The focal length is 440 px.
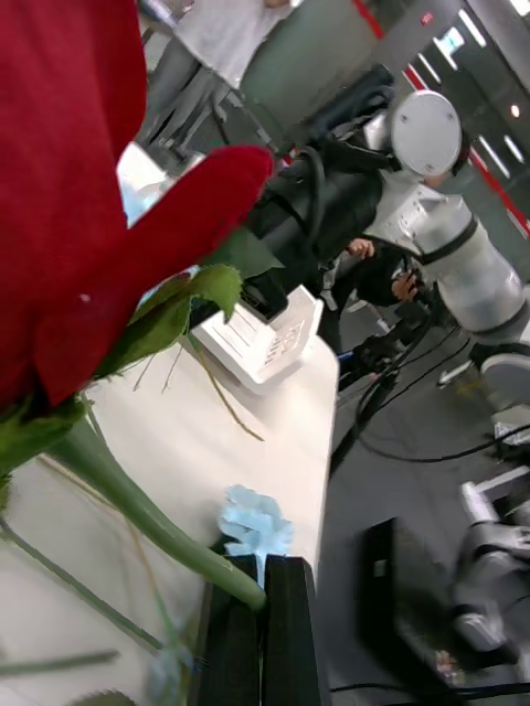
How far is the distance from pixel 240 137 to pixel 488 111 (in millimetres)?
2705

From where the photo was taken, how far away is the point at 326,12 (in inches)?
182.26

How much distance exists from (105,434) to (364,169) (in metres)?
0.367

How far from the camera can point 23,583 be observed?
33.5cm

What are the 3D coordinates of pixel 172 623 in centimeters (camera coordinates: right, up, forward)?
(-8.4, -25.4, 40.2)

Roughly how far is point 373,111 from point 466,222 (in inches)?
5.40

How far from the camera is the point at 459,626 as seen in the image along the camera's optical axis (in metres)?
1.767

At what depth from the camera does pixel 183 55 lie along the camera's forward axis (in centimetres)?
201.7

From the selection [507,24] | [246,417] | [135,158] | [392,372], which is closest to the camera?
[246,417]

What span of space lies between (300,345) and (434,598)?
177.2cm

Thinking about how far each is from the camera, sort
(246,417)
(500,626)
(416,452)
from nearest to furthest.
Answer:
(246,417), (500,626), (416,452)

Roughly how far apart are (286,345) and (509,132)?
527.2 cm

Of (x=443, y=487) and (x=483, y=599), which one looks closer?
(x=483, y=599)

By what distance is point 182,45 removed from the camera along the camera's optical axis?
1.984 metres

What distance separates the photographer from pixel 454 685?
5.436 feet

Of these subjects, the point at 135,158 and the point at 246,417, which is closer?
the point at 246,417

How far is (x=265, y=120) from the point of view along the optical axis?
5.281m

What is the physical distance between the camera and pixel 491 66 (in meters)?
4.469

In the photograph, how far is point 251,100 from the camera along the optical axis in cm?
523.2

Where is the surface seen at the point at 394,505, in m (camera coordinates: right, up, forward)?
(0.791, -0.916, 2.584)

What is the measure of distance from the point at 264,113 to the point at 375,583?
17.114ft

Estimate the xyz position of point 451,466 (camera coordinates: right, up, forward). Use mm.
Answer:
(1662, -998, 3802)

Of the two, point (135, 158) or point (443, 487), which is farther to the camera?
point (443, 487)
